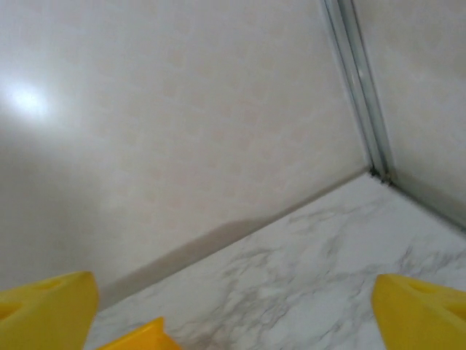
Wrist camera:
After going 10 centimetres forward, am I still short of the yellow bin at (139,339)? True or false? true
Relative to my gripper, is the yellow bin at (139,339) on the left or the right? left
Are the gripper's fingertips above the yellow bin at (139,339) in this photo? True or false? true
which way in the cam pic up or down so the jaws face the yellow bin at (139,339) down
